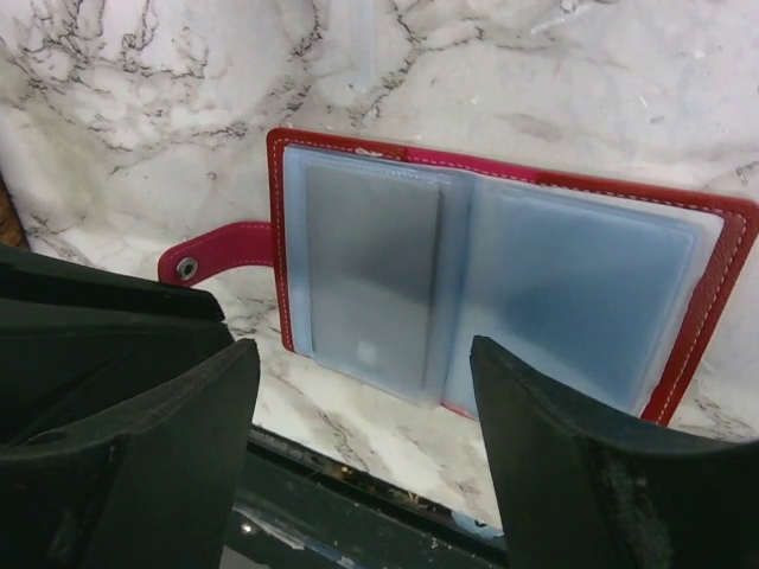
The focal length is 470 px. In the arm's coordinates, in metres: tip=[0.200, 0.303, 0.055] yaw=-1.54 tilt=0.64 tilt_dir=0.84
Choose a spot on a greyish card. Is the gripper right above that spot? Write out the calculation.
Greyish card: at (368, 267)
Going straight down, the gripper lands at: (405, 307)
Error right in the image ≈ -0.015 m
Error up in the image ≈ 0.013 m
Image right, in the arm's axes = (cos(yaw), sin(yaw)) = (cos(-1.54), sin(-1.54)) = (0.031, -1.000)
Image up, in the arm's axes = (-sin(yaw), cos(yaw)) = (1.000, 0.031)
Move = error right * image right + error up * image up = -0.015 * (0.031, -1.000) + 0.013 * (1.000, 0.031) = (0.013, 0.015) m
New position = tip + move = (0.200, 0.303) + (0.013, 0.015) = (0.213, 0.318) m
Distance to move = sqrt(0.013^2 + 0.015^2) = 0.01985 m
Lined up (within 0.02 m)? 0.01985 < 0.02, so yes
